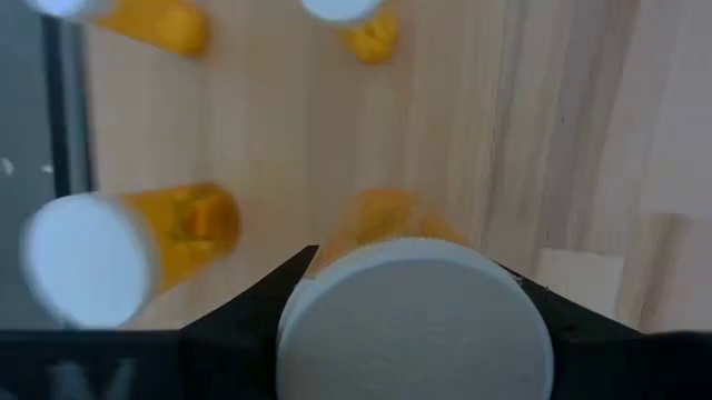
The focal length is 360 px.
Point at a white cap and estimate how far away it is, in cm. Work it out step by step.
Pixel: (417, 317)
Edges: (280, 319), (542, 319)
Span in pixels = 542 - 280 = 262 px
Physical span: about 4.3 cm
Depth = focal length * physical span / span in pixels = 360 * 4.3 / 262 = 5.9 cm
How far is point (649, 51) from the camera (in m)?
0.142
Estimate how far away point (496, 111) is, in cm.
15.4
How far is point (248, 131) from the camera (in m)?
0.171
